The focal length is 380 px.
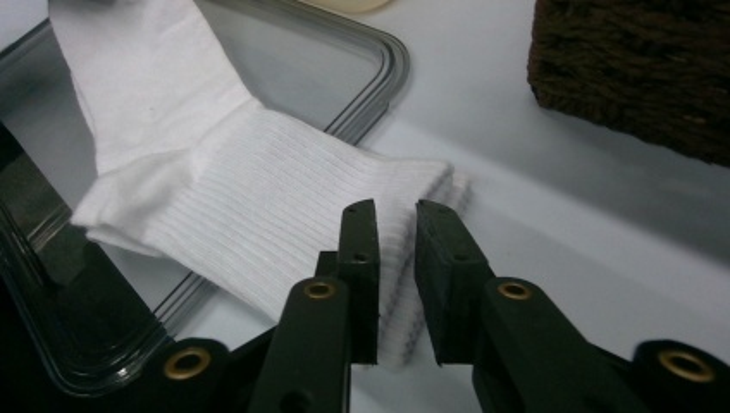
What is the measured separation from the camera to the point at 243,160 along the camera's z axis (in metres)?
0.156

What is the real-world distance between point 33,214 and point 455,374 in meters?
0.220

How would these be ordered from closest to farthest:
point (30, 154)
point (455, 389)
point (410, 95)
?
point (455, 389) → point (410, 95) → point (30, 154)

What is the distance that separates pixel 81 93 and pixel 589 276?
9.82 inches

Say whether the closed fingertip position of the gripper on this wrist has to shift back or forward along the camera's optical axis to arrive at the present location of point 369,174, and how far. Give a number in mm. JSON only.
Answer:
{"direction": "forward", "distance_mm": 22}

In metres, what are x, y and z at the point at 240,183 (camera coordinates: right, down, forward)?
(-0.049, -0.009, 0.149)

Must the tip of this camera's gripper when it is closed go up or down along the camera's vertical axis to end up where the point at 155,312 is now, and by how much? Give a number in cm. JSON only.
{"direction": "down", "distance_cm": 3.5}

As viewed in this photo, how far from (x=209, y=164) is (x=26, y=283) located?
0.103 meters

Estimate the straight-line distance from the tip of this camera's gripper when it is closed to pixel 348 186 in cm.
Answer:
3.0

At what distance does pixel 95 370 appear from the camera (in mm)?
140

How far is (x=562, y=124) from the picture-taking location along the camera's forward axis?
0.143 metres

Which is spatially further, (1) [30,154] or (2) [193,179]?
(1) [30,154]

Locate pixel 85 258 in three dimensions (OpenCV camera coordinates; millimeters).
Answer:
(-127, 24, 169)

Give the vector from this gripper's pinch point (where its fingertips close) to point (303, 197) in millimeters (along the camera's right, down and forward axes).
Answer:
(-31, -10, 25)

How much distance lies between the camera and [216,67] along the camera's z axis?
188mm

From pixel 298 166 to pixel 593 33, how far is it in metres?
0.108

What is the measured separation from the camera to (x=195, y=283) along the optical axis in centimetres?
14.8

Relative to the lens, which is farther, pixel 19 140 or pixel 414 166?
pixel 19 140

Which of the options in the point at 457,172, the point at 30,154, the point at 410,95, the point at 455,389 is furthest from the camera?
the point at 30,154

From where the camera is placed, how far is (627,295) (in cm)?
11.0

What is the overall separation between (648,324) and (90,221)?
0.627ft

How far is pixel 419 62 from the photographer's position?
177 mm

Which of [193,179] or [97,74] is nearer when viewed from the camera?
[193,179]

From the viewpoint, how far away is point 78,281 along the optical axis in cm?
16.4

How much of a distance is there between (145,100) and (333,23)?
0.106m

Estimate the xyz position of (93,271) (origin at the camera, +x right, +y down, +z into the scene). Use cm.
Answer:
(-12.0, 2.9, 16.5)

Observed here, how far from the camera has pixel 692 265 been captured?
0.360 feet
